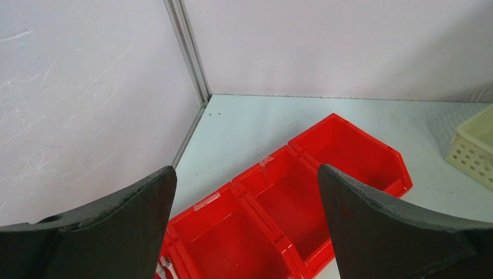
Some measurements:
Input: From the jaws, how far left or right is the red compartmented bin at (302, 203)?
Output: 9.9 cm to the right to line up with the red compartmented bin at (302, 203).
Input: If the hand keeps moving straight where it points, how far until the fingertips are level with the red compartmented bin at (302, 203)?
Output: Close to 11.9 cm.
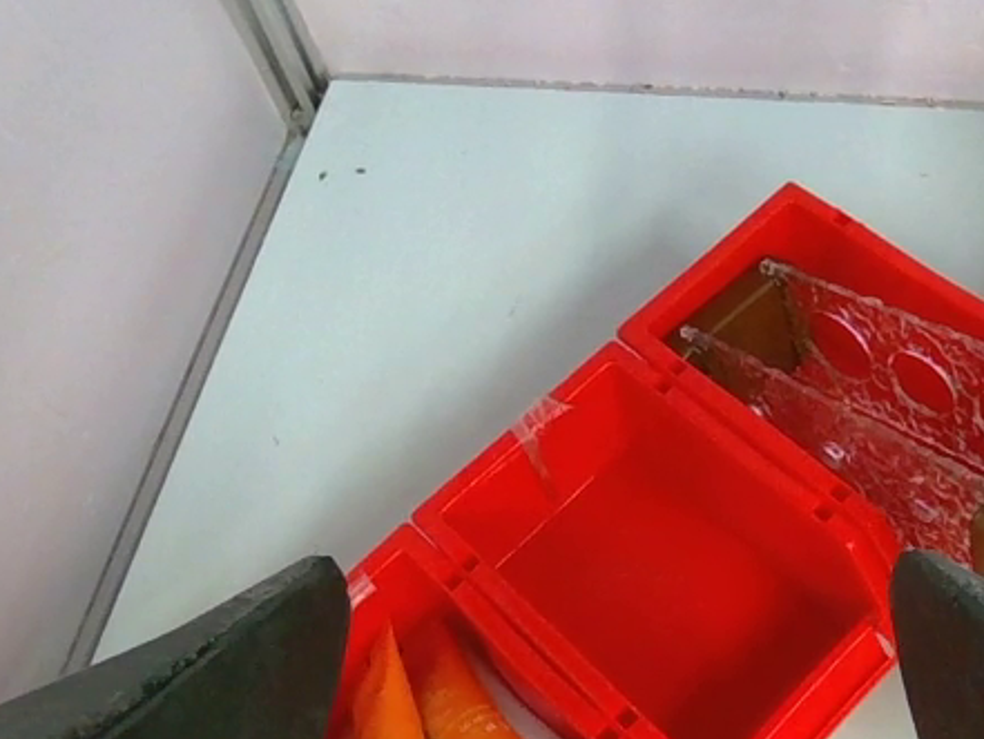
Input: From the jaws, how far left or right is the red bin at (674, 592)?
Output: 2.5 cm to the right to line up with the red bin at (674, 592).
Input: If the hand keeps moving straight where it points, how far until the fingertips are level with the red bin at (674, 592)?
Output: Close to 16.0 cm.
